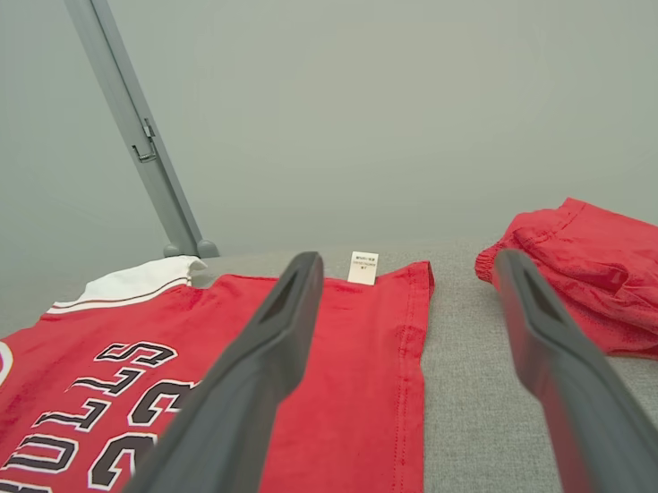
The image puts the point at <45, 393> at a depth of 38.1 centimetres.
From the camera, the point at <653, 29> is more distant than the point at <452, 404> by 28.5 centimetres.
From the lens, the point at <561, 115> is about 65.5 centimetres away.
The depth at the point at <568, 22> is 58.8 centimetres.
